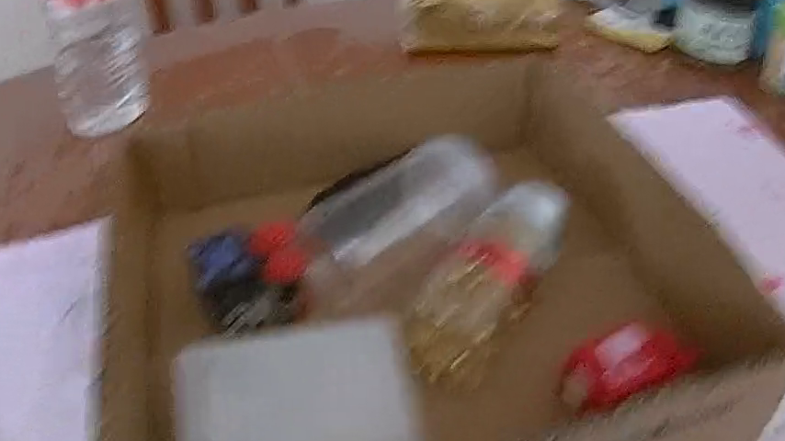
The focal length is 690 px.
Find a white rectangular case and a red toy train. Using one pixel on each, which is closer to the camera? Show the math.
White rectangular case: pixel (296, 410), depth: about 23.7 cm
Red toy train: pixel (622, 364), depth: about 26.1 cm
Depths: 23.7 < 26.1
Closer: white rectangular case
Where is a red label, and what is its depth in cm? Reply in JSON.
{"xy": [497, 264], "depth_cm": 27.7}
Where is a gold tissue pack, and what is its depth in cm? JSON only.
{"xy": [480, 5], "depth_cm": 51.8}
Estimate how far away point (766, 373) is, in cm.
21.4
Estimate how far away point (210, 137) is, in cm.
36.0
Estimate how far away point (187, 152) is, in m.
0.359
